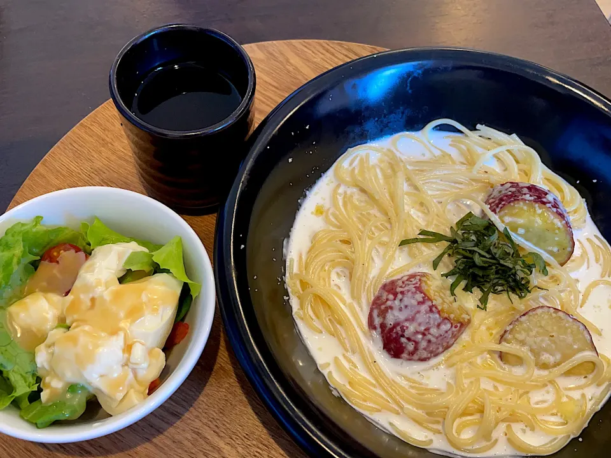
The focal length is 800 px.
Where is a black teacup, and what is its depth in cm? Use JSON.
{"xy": [184, 112], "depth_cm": 41.1}
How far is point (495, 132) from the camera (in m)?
0.480
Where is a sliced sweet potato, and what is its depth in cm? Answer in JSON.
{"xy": [416, 317], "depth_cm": 39.5}
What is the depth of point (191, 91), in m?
0.420
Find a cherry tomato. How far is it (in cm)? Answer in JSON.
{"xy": [58, 252], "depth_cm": 37.2}
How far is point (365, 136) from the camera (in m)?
0.478
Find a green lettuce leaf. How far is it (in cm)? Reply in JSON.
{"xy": [164, 263], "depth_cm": 36.5}
